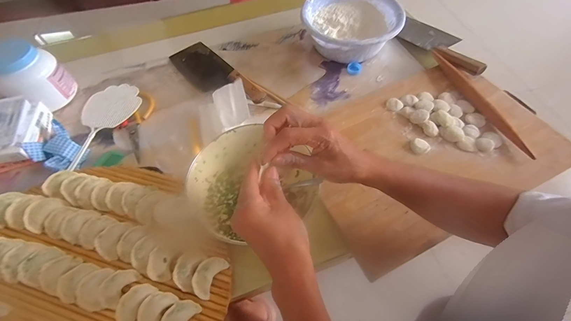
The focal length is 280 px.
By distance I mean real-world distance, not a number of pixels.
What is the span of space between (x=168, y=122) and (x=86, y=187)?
196mm

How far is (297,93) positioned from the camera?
64.1 cm

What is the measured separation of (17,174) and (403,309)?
0.986 metres

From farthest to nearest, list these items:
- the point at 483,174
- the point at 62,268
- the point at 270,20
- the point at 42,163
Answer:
the point at 270,20 → the point at 42,163 → the point at 483,174 → the point at 62,268

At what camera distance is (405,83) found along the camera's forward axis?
0.626 meters

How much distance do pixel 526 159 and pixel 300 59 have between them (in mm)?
516

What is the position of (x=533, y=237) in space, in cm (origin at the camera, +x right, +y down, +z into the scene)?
(28.3, 8.8, 31.4)

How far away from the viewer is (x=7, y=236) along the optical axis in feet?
1.406

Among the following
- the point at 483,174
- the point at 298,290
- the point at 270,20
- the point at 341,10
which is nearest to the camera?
the point at 298,290

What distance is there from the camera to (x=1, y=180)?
537mm

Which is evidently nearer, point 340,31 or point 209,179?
point 209,179

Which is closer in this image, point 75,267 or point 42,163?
point 75,267

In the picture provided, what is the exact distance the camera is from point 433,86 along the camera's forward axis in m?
0.615

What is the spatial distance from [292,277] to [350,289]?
26.34 inches

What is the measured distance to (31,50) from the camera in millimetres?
566

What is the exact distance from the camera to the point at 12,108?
1.799 feet

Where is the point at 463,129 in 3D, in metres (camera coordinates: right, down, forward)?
(0.341, -0.059, 0.530)

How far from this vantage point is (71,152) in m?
0.548

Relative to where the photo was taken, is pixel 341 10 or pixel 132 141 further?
pixel 341 10

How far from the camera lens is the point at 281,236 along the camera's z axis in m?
0.263

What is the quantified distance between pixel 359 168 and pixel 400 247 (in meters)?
0.190

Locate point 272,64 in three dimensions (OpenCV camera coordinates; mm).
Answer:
(-34, -243, 695)

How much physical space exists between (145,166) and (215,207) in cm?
20.4
